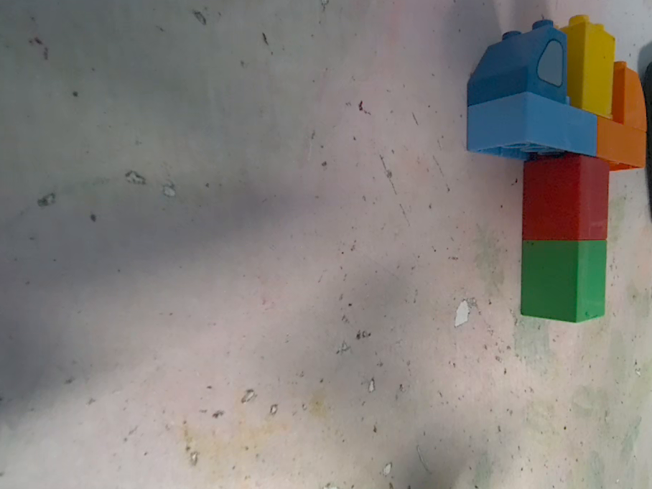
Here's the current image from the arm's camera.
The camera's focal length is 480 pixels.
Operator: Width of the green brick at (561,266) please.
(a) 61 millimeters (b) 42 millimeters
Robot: (b) 42 millimeters
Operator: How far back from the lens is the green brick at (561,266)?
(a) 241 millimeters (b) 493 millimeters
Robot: (a) 241 millimeters
